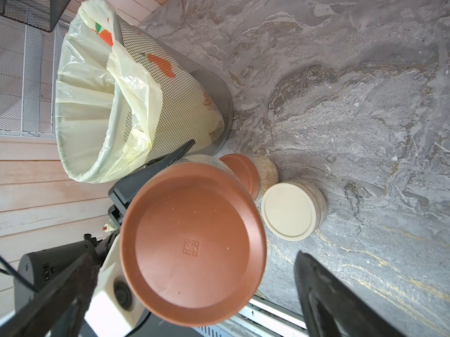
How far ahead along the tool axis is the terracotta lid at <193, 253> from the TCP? About 0.012 m
